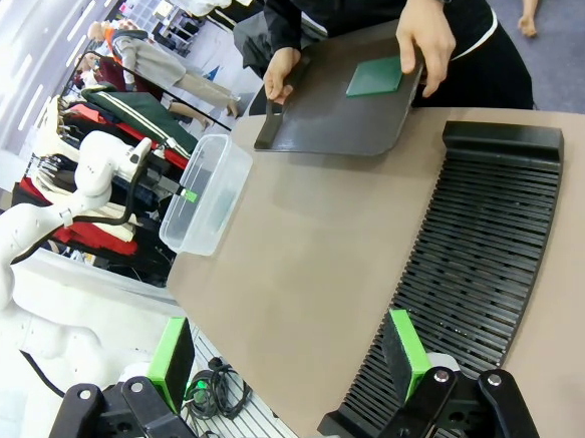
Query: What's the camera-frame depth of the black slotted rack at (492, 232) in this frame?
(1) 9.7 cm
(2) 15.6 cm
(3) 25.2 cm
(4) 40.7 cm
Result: 4
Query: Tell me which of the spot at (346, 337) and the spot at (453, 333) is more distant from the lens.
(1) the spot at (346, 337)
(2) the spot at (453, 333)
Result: 1
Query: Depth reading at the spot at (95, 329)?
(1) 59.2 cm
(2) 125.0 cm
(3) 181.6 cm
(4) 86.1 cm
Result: 3
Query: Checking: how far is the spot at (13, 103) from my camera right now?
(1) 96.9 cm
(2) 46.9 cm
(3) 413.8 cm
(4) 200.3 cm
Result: 3
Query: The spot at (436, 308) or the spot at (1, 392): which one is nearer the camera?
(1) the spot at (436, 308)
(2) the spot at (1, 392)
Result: 1
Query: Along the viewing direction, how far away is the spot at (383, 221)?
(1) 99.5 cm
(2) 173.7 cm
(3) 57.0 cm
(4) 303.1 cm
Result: 3
